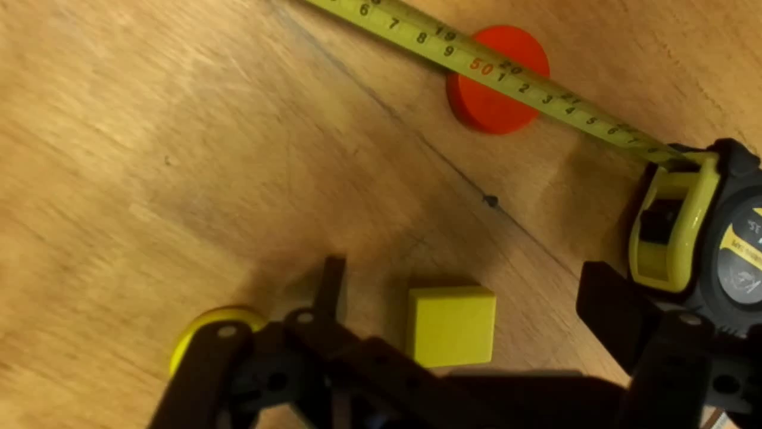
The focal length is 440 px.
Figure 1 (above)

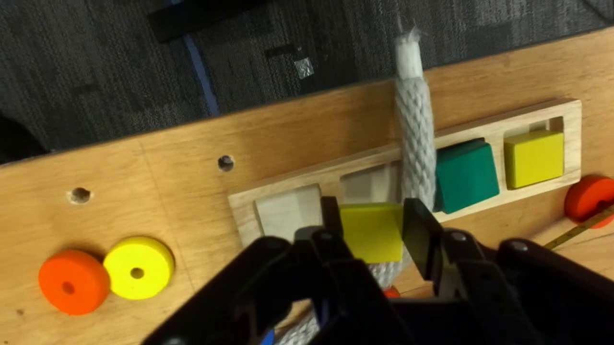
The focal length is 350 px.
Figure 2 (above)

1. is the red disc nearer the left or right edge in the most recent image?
left
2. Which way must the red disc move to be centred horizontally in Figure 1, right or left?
left
